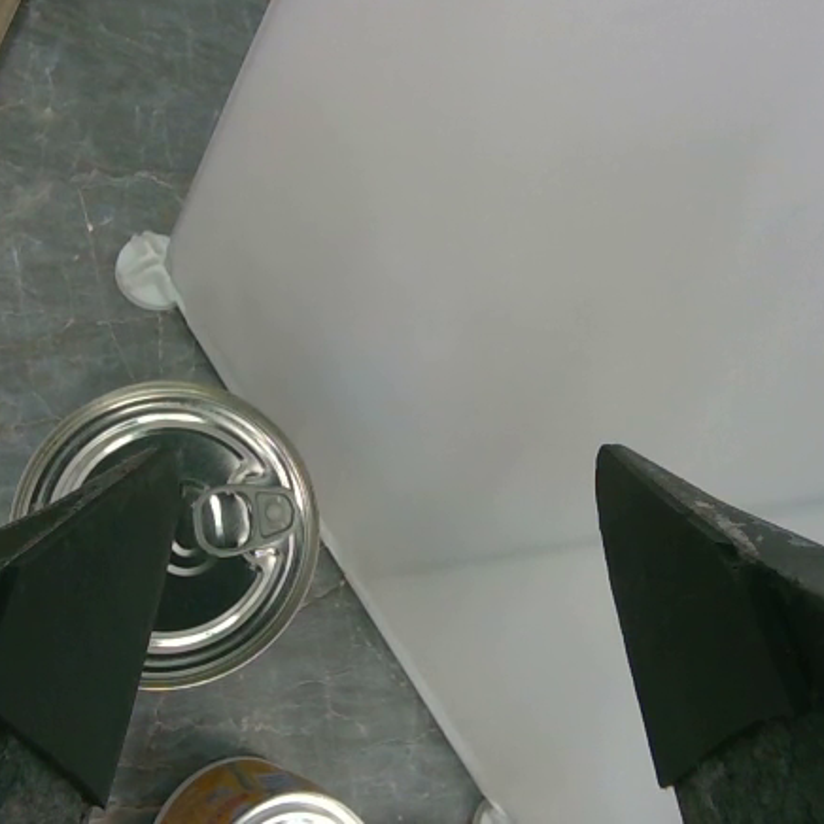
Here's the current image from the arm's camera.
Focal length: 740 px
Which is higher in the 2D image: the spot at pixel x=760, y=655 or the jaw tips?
The jaw tips are higher in the 2D image.

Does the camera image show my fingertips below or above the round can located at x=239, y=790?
In the camera image, the fingertips are above the round can located at x=239, y=790.

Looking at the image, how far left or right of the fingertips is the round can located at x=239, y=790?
50 millimeters left, more or less.

